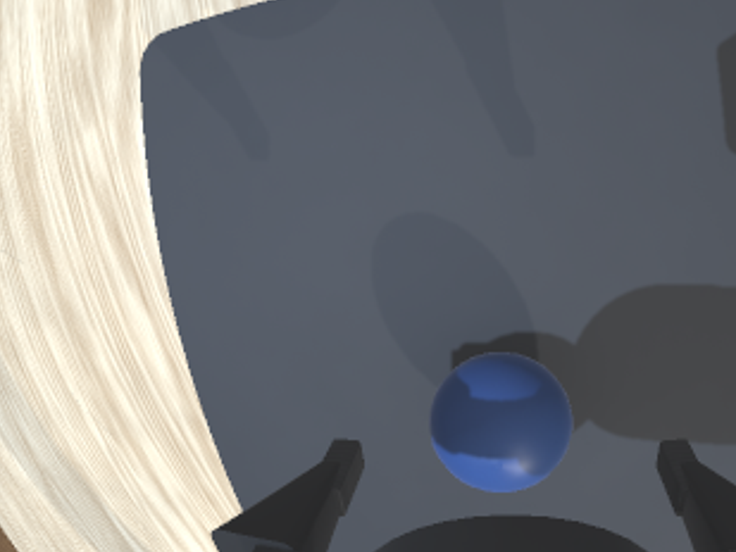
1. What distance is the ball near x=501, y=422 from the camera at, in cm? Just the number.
16.0
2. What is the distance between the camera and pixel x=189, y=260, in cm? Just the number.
24.1
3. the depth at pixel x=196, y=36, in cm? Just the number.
21.0
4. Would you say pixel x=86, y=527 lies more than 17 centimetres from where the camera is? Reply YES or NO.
YES
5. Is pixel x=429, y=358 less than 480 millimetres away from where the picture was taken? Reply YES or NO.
YES
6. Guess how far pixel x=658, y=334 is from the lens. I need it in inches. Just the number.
7.3
